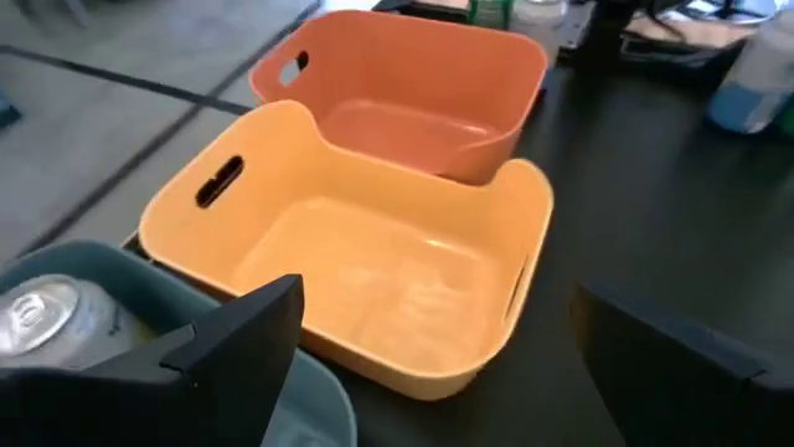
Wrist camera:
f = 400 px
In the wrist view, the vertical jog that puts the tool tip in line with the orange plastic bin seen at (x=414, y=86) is 48 mm up.
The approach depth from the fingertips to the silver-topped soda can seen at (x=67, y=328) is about 106 mm.
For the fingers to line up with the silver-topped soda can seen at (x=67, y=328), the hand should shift 210 mm to the left.
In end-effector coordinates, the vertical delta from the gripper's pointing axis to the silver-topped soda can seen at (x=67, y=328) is 83 mm down.
